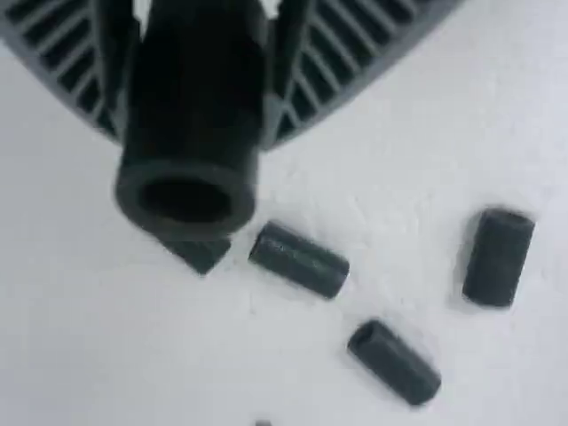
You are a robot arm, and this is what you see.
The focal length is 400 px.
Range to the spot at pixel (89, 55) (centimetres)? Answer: Estimated at 5.5 centimetres.
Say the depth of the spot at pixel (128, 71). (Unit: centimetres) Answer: Close to 6.1 centimetres.
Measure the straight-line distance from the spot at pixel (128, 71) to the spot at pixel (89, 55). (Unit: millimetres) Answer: Straight line: 6 millimetres.
